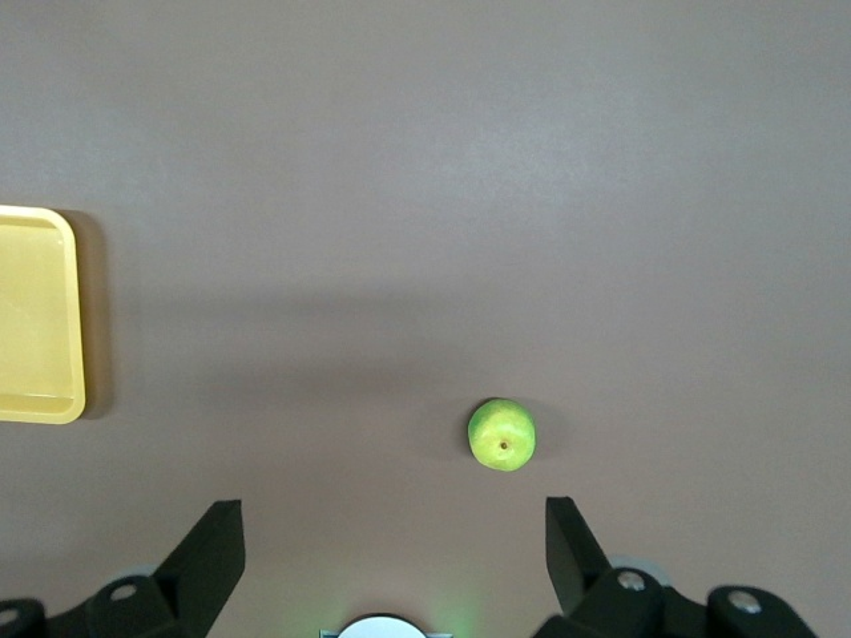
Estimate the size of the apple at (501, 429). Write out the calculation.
Physical size ≈ 8.2 cm
Edges: (501, 399), (501, 469)
Size in pixels = 469 - 399 = 70 px
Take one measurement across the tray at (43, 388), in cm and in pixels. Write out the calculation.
Physical size ≈ 26.5 cm
Edges: (42, 209), (42, 422)
Size in pixels = 422 - 209 = 213 px
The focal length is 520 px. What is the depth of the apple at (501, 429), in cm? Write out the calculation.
Distance = focal length · physical size / size in pixels = 520 · 8.2 / 70 = 60.9 cm
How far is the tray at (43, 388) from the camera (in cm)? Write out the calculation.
Distance = focal length · physical size / size in pixels = 520 · 26.5 / 213 = 64.7 cm
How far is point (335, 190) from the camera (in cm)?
60.1
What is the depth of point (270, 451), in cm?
67.2
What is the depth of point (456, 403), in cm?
65.3
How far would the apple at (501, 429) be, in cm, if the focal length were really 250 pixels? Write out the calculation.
Distance = focal length · physical size / size in pixels = 250 · 8.2 / 70 = 29.3 cm
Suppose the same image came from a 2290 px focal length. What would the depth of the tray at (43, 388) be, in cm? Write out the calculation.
Distance = focal length · physical size / size in pixels = 2290 · 26.5 / 213 = 284.9 cm
